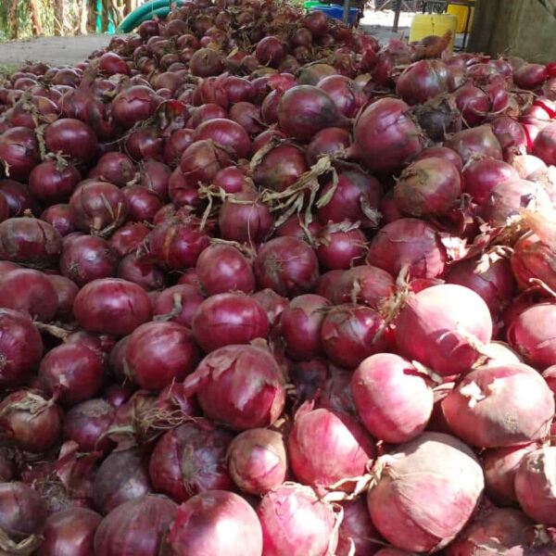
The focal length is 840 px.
> Pick the nearer of the yellow container at (433, 26) and the surface at (357, 246). Reply in plain English.
That's the surface at (357, 246).
> the depth at the surface at (362, 211)? Reply in plain English.
Approximately 2.48 m.
> How far is the surface at (189, 183) beyond the surface at (551, 265) as seen from the camera? Reply in plain English.
by 0.40 m
> What's the spatial distance between the yellow container at (433, 26) and the surface at (551, 265)? Reply in plain English.
2.51 m
